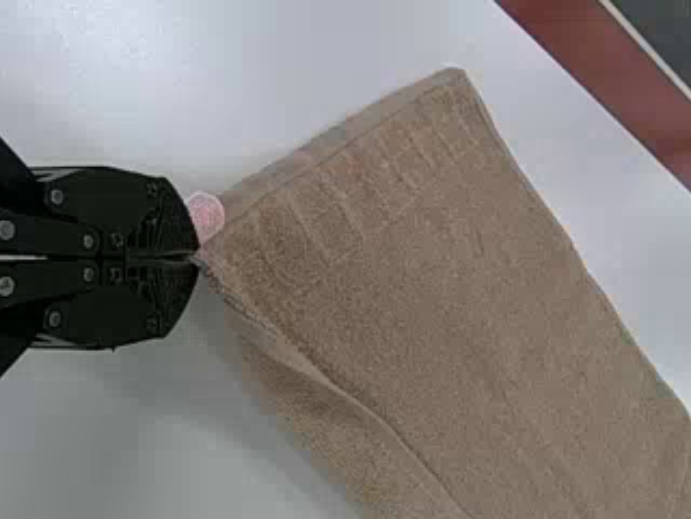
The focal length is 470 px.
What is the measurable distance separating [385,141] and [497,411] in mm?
205

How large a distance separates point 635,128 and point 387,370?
2675 millimetres

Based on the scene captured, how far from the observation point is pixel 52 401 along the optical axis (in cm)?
19.9

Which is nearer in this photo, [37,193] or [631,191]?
[37,193]

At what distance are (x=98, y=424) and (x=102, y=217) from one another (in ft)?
0.35

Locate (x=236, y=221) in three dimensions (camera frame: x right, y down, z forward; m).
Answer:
(-0.060, -0.021, 0.259)

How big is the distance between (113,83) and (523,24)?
90.29 inches

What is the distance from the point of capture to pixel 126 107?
24.7 cm

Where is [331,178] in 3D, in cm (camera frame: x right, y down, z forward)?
(-0.9, -5.2, 30.0)

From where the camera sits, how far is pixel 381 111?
33.9cm

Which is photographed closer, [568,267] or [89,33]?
[89,33]

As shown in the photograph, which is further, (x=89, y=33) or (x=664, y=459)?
(x=664, y=459)

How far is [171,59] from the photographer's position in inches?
10.52

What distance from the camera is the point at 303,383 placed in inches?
10.07

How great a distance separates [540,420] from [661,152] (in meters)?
2.73

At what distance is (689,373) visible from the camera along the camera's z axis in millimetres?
462

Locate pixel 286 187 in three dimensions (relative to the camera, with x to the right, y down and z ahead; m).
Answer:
(-0.035, -0.043, 0.281)

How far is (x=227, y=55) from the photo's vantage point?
28.7 cm

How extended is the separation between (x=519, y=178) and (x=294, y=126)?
0.21 metres

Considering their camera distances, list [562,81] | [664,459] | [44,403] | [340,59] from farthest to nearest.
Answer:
[562,81] → [664,459] → [340,59] → [44,403]

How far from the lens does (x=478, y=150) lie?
382 millimetres

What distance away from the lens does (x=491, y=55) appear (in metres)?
0.43

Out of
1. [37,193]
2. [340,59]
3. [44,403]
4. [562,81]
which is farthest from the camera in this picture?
[562,81]
